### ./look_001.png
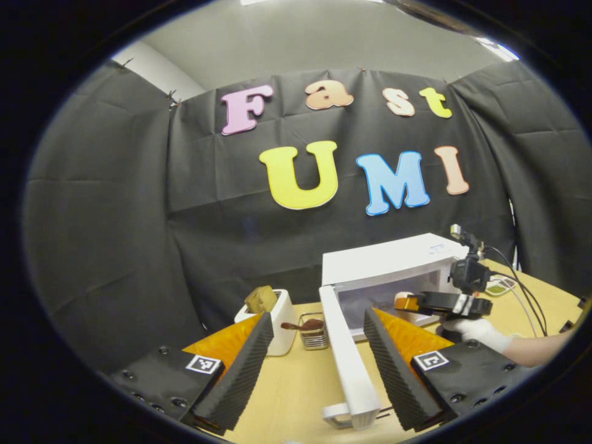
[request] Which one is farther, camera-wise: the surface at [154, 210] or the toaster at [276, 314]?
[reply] surface at [154, 210]
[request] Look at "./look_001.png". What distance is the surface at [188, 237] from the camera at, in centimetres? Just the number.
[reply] 82
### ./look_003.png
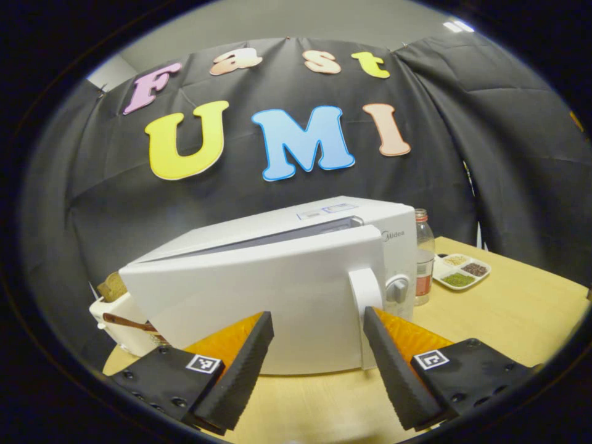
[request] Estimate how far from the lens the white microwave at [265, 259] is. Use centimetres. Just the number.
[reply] 16
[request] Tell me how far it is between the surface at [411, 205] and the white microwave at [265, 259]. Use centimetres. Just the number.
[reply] 83
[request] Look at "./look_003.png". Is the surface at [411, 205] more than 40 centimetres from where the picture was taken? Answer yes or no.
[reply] Yes.
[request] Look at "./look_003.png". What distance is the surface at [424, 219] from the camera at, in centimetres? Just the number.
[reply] 32
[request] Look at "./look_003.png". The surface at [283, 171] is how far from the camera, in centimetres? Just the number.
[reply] 71
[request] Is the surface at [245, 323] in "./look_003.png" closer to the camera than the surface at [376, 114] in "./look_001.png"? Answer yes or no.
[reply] Yes.
